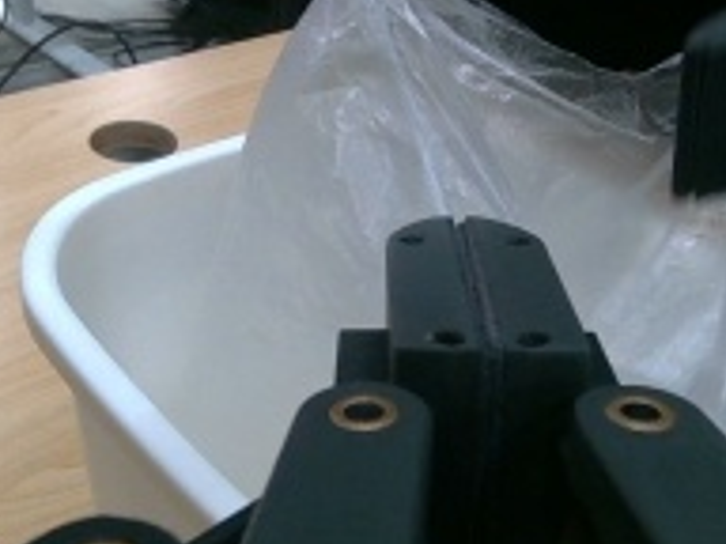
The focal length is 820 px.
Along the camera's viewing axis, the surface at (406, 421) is 8 cm out.
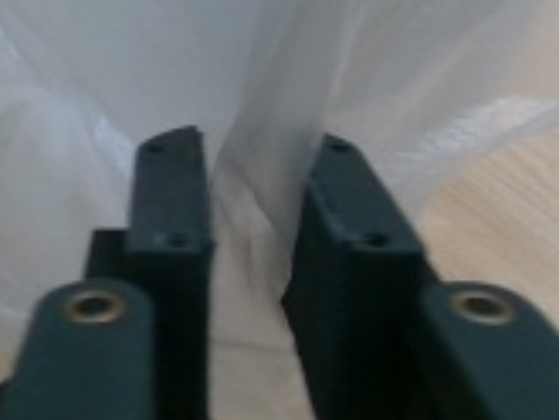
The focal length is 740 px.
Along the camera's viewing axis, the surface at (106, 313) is 7 cm out.
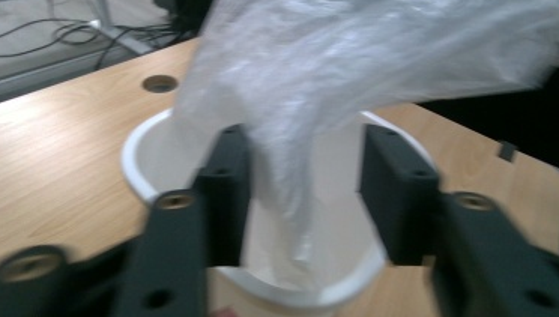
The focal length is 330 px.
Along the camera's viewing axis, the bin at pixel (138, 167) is 14 cm out.
